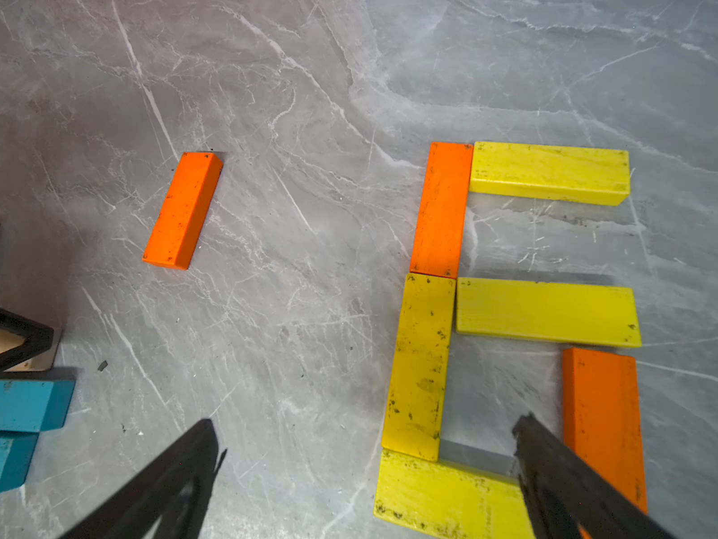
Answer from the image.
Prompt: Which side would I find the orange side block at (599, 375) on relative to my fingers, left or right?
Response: right

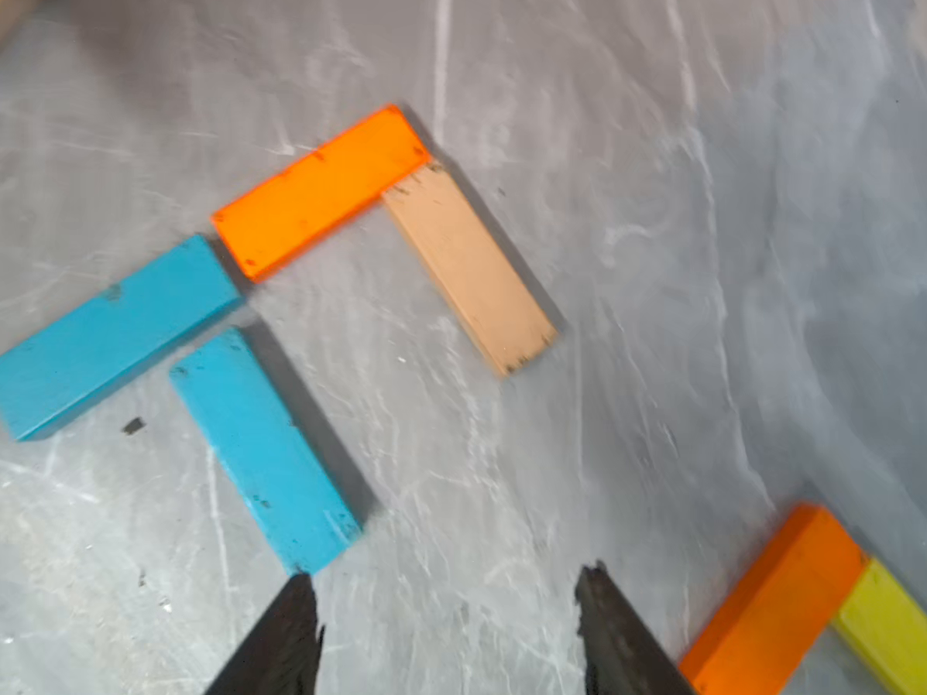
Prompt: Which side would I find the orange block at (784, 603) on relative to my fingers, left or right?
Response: right

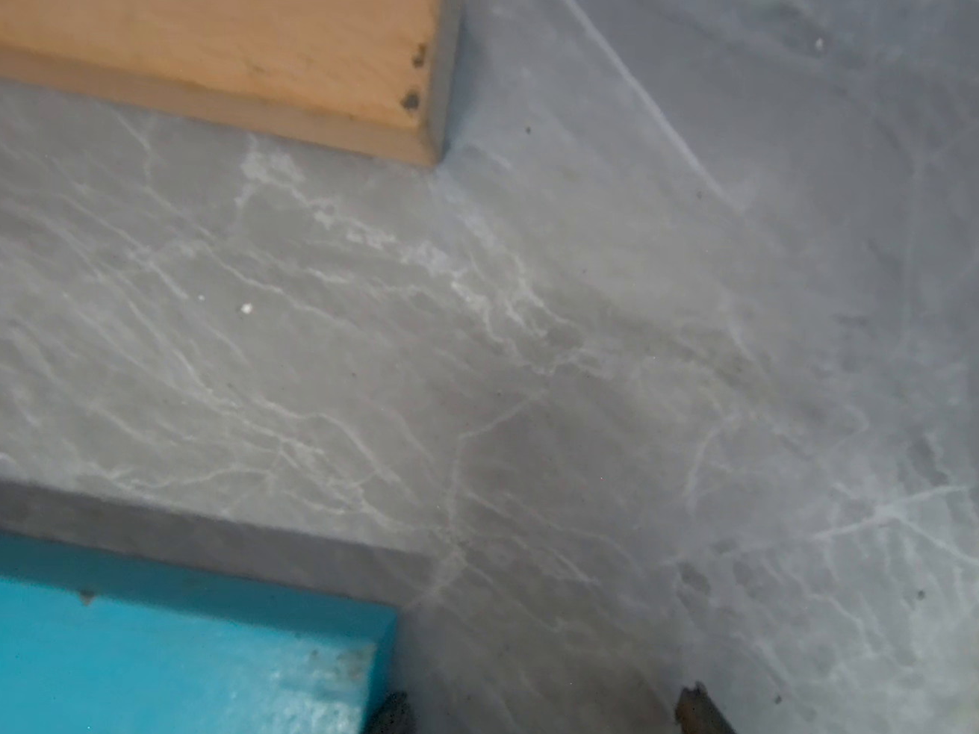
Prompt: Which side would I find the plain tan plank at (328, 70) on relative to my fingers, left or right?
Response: left

